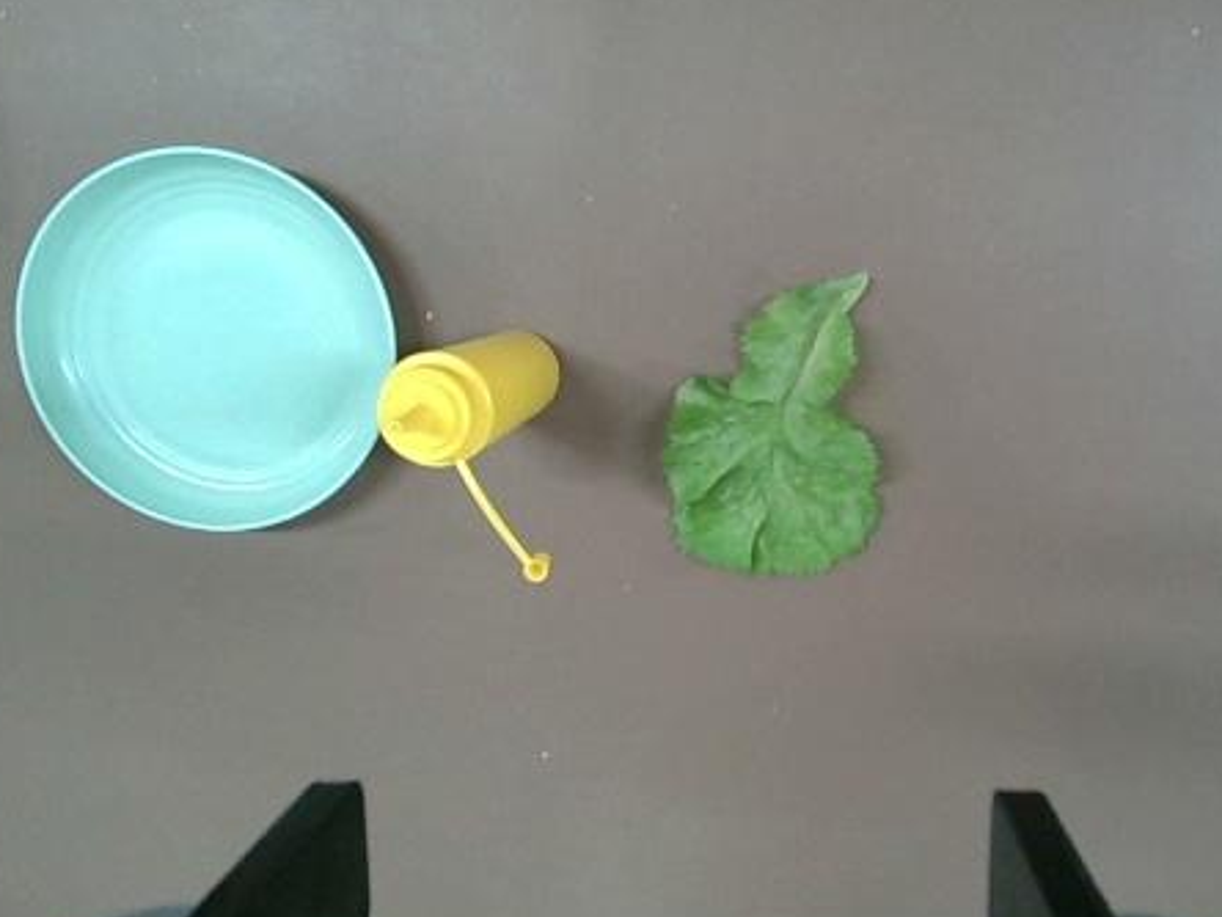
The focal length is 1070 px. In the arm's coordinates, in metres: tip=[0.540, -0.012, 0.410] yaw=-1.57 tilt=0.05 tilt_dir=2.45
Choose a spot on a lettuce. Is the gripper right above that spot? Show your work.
Lettuce: at (777, 450)
Going straight down, the gripper lands at: (753, 423)
Error right in the image ≈ 0.013 m
Error up in the image ≈ -0.014 m
Image right, in the arm's axes = (cos(yaw), sin(yaw)) = (cos(-1.57), sin(-1.57)) = (0.001, -1.000)
Image up, in the arm's axes = (-sin(yaw), cos(yaw)) = (1.000, 0.001)
Move = error right × image right + error up × image up = 0.013 × (0.001, -1.000) + (-0.014) × (1.000, 0.001) = (-0.014, -0.013) m
Target = tip + move = (0.540, -0.012) + (-0.014, -0.013) = (0.526, -0.025) m
Distance to move = √((-0.014)² + (-0.013)²) = 0.019 m
Lined up (within 0.02 m)? 0.019 < 0.02, so yes
